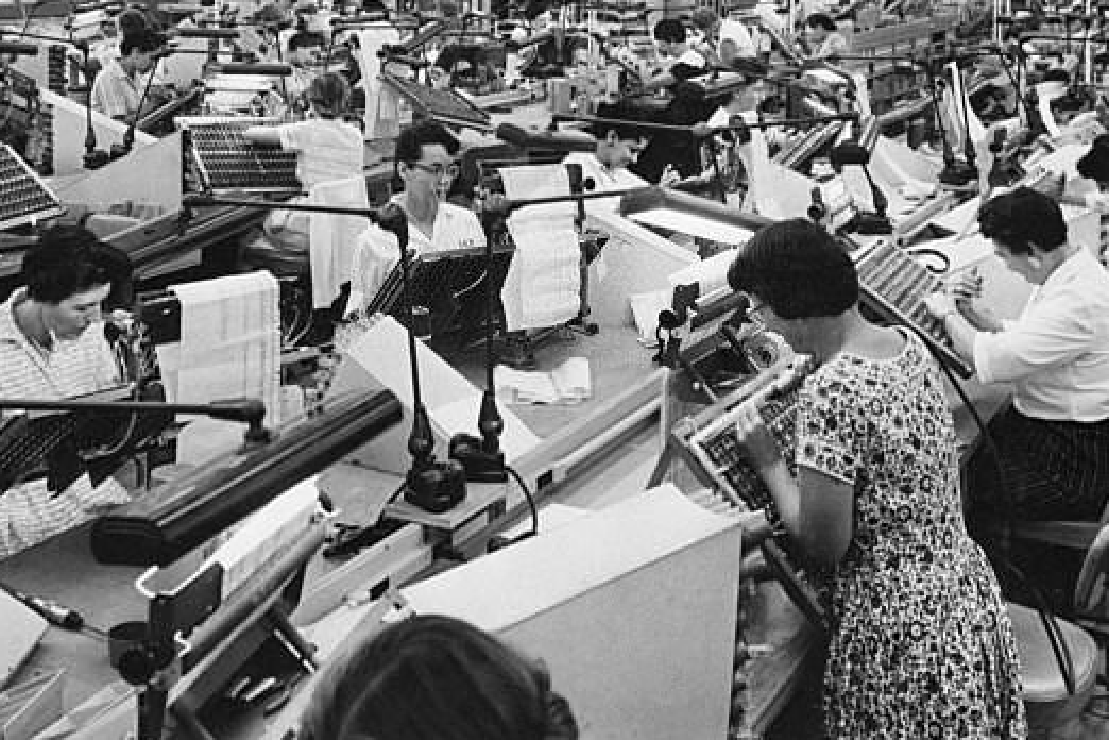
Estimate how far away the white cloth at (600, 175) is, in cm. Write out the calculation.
Edge pixels: (565, 157), (643, 187)
True size ≈ 28.9 cm
Size in pixels = √((643 - 565)² + (187 - 157)²) = 84 px
Focal length ≈ 1780 px
Distance = focal length · true size / size in pixels = 1780 · 28.9 / 84 = 612.4 cm
